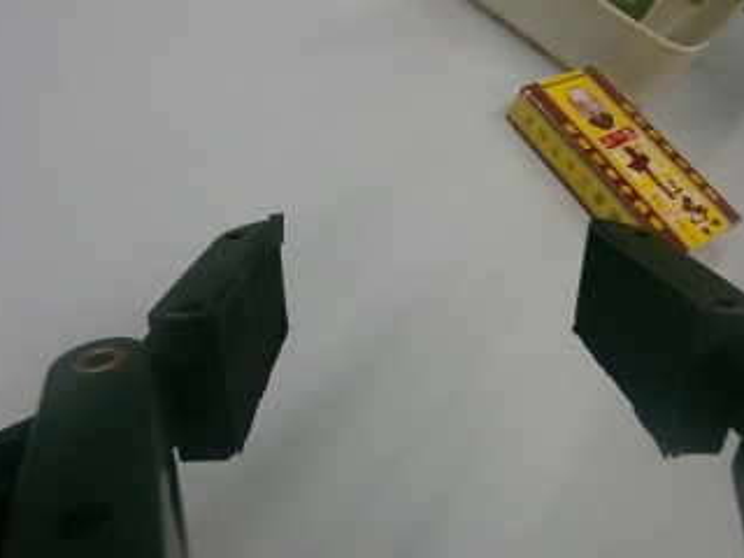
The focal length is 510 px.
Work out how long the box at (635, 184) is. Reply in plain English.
The longest measurement of the box at (635, 184) is around 0.117 metres.
